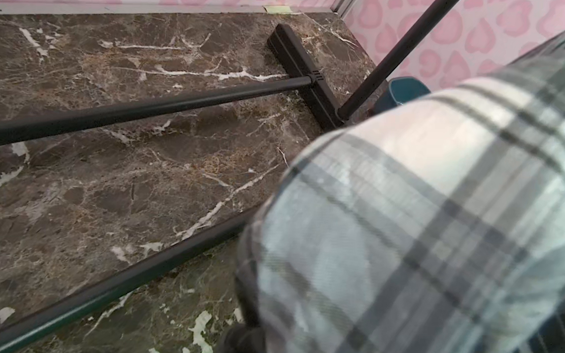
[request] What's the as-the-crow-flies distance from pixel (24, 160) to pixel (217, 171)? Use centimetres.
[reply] about 18.1 cm
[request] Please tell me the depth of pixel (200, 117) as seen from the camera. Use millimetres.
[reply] about 456 mm
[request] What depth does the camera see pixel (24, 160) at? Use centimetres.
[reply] about 33.8 cm
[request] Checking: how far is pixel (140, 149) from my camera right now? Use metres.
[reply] about 0.396 m
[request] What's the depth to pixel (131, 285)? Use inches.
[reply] about 11.8 in
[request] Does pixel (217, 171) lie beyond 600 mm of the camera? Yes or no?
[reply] no
